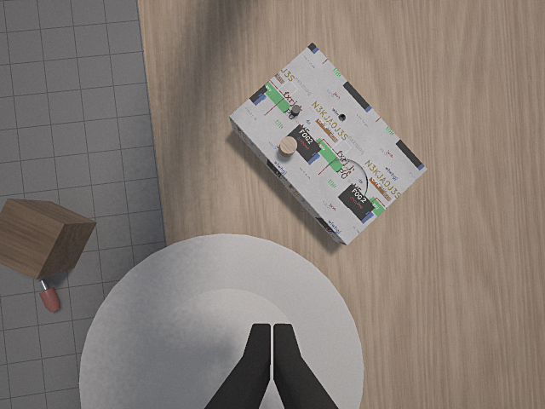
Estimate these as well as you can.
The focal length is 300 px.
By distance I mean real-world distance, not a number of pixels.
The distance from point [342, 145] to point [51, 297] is 31 centimetres.
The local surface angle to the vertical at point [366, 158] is 90°.
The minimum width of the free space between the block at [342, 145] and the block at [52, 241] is 16 centimetres.
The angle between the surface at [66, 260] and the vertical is 0°.
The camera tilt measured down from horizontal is 87°.
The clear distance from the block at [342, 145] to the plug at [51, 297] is 23 centimetres.
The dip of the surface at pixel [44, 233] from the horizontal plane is 0°.
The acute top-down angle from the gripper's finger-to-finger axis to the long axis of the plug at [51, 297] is 65°.
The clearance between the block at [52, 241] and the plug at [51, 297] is 2 centimetres.
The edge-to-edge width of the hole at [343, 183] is 4 centimetres.
